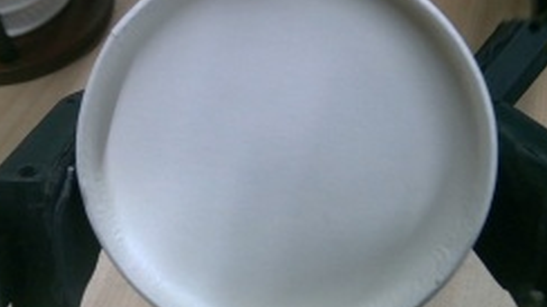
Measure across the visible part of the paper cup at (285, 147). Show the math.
True size ≈ 6.1 cm
Edge pixels: (77, 147), (494, 147)
Apparent size = 494 - 77 = 417 px
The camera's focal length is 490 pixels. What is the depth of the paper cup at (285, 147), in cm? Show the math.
Distance from the camera = focal length · true size / apparent size = 490 · 6.1 / 417 = 7.2 cm
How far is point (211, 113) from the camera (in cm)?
7.4
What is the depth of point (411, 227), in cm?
7.3
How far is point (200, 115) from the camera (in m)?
0.07
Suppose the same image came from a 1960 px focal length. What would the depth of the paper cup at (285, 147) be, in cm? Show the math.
Distance from the camera = focal length · true size / apparent size = 1960 · 6.1 / 417 = 28.7 cm
